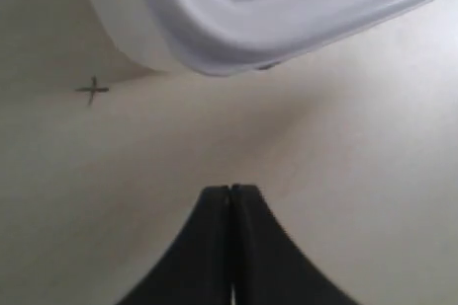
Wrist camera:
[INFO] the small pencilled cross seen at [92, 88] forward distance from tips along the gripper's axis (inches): 2.1
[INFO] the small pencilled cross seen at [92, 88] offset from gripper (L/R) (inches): 1.8 left
